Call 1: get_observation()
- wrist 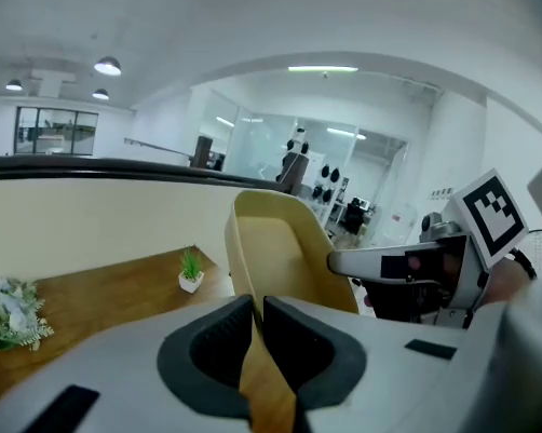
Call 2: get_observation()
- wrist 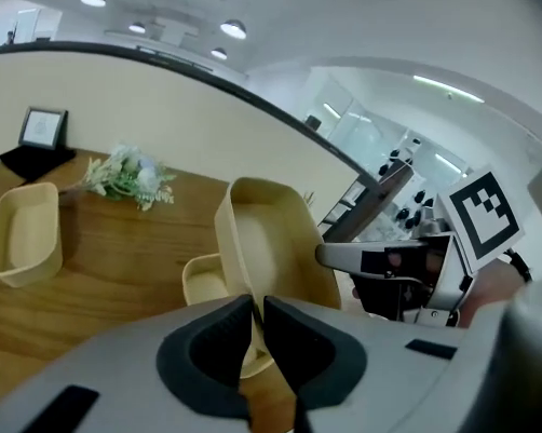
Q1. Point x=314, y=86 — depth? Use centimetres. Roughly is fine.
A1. 253

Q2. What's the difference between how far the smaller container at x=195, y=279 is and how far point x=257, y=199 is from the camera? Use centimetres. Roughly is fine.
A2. 3

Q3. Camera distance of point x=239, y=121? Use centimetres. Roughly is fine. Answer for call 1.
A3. 349

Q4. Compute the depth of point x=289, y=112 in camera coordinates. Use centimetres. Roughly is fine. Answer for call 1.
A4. 309

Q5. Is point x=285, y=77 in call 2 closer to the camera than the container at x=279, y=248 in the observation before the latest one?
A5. No.

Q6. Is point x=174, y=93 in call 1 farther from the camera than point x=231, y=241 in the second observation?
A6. Yes.

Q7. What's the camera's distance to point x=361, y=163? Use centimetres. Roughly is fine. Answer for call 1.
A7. 426

